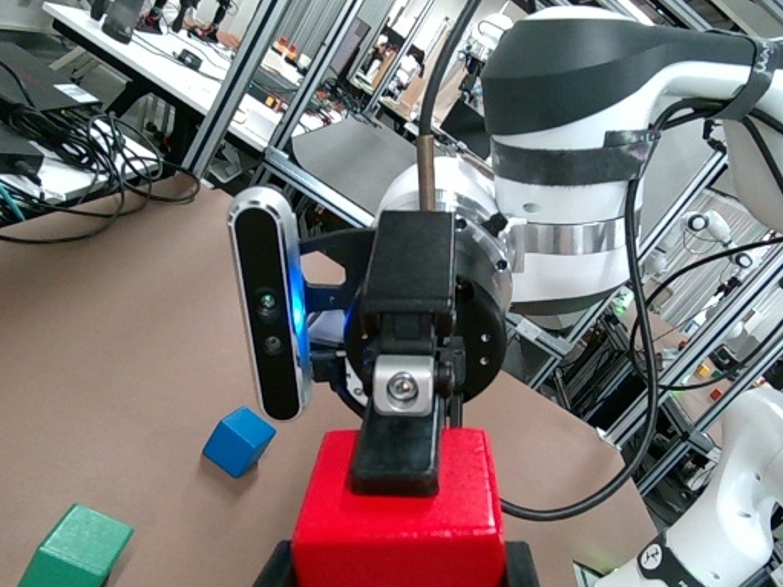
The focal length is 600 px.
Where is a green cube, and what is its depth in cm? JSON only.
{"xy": [71, 564], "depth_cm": 42.6}
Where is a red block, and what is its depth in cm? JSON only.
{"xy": [397, 572], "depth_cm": 13.5}
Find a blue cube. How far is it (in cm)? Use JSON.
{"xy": [241, 437], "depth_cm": 65.1}
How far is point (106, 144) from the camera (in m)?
1.128
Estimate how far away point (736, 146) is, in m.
0.435
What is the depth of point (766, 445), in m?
0.765
